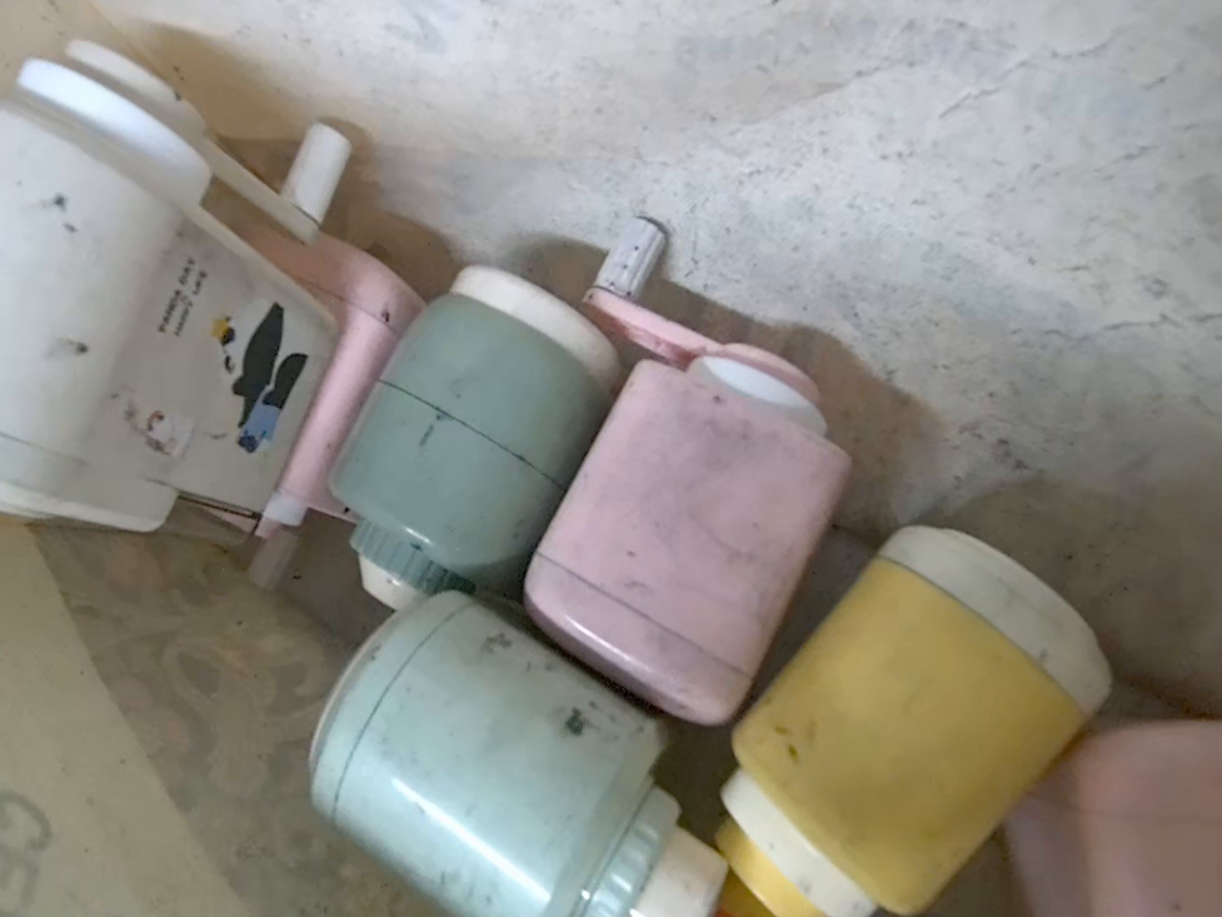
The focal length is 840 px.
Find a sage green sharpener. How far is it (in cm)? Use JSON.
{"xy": [492, 399], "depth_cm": 21.2}
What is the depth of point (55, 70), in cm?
17.5
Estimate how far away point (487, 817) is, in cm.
16.5
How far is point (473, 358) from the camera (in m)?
0.214
